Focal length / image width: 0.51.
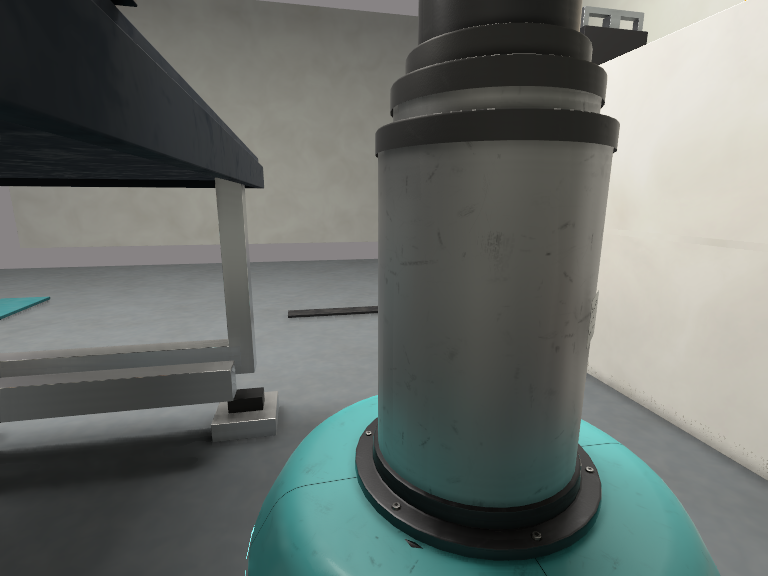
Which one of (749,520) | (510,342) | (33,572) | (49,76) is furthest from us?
(749,520)

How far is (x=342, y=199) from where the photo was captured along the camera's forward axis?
569.9 centimetres

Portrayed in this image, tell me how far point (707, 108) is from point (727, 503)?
90.9 cm

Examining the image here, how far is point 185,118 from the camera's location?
1.082 ft

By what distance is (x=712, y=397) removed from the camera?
1.016m

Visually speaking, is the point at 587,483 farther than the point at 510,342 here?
Yes

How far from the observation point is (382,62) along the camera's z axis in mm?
5428

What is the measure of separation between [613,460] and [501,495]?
0.148 meters

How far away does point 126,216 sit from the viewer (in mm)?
5179

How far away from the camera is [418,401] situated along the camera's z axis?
0.862 feet

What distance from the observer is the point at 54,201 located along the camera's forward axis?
4.980m

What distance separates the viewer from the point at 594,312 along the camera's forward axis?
10.64 inches

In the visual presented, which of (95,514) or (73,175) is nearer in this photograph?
(95,514)

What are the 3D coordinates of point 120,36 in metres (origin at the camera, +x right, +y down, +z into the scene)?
(-0.137, -0.130, 0.209)

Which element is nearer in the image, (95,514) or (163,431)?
(95,514)

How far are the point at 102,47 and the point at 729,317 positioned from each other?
4.099 ft

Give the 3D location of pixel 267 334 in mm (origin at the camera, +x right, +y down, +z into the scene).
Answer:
(-538, 215, 1863)

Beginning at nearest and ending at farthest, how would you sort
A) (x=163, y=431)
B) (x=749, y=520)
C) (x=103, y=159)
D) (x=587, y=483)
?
(x=587, y=483)
(x=103, y=159)
(x=749, y=520)
(x=163, y=431)

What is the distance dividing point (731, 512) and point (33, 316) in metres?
2.886

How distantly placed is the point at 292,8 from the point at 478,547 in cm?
618.5

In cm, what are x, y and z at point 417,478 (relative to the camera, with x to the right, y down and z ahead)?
(2.3, 13.0, 27.5)

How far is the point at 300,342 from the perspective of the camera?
1.761 metres

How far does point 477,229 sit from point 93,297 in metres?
2.988
